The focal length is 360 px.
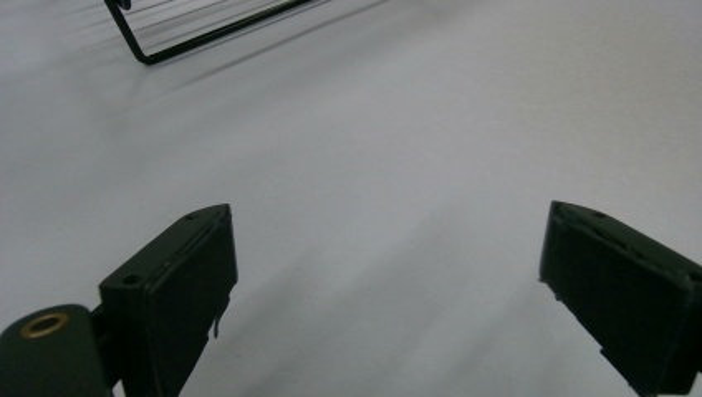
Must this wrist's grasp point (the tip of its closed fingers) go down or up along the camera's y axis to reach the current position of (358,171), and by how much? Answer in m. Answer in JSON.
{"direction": "up", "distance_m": 0.019}

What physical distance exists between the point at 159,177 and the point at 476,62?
0.17 m

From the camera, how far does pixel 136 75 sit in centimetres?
17.9

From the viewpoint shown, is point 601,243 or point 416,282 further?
point 416,282

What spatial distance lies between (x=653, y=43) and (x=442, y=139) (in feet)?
0.57

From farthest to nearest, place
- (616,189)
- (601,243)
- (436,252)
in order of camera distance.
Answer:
(616,189)
(436,252)
(601,243)

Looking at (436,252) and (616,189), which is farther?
(616,189)

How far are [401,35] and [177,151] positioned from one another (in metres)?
0.14

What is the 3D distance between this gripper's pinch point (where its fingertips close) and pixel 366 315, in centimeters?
3.3

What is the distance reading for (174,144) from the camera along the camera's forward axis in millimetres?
157

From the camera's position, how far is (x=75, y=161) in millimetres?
149

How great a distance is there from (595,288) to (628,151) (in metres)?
0.13

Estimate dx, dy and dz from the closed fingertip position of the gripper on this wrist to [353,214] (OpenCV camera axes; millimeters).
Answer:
(-9, -1, 29)

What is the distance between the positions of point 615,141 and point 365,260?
14.0 cm

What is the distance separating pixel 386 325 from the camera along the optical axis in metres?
0.12

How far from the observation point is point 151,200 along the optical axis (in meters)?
0.14

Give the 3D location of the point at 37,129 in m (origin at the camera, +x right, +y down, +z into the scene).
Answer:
(-0.138, -0.030, 0.156)

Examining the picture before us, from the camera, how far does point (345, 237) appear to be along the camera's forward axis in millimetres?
137

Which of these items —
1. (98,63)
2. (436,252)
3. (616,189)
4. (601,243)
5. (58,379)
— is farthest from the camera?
(98,63)

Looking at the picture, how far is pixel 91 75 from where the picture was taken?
177 millimetres

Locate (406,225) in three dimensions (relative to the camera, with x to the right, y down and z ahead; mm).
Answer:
(22, 11, 141)

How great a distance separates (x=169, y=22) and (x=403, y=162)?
0.16 meters

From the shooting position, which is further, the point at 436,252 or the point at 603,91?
the point at 603,91

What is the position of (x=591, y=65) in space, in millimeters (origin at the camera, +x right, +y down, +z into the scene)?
(140, -78, 208)

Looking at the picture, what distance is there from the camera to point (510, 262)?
135 mm

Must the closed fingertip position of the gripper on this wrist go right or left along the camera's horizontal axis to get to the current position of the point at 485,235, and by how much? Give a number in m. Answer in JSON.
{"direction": "right", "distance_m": 0.043}

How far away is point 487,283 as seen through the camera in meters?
0.13
